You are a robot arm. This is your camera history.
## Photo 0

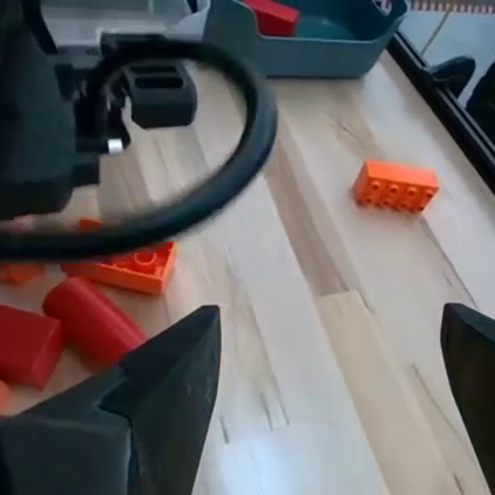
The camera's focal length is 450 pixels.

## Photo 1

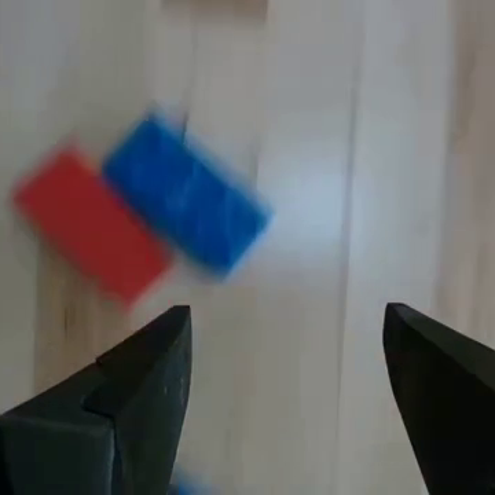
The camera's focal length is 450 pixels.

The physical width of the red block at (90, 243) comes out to 3.1 centimetres.
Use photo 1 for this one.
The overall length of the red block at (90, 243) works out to 6.1 centimetres.
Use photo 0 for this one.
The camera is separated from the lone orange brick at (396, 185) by 37.3 centimetres.
